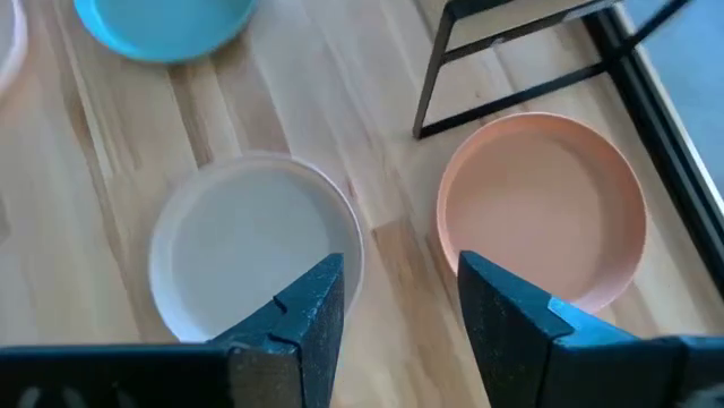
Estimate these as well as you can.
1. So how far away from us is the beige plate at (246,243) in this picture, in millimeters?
338mm
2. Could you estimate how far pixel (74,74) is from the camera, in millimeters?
361mm
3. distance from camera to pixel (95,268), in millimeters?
335mm
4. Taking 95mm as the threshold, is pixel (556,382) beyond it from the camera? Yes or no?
no
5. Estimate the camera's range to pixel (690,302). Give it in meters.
0.329m
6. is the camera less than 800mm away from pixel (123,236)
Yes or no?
yes
